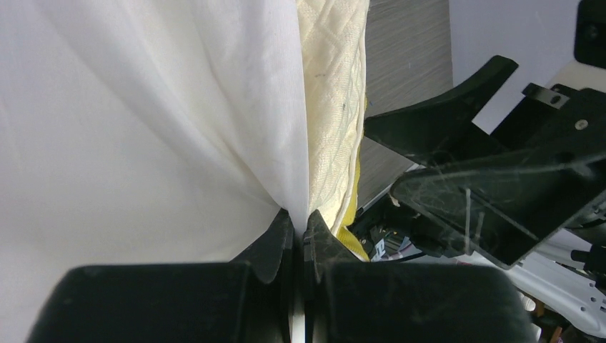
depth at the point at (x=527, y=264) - 0.406 m
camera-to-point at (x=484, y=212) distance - 0.164 m
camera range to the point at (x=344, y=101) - 0.133 m
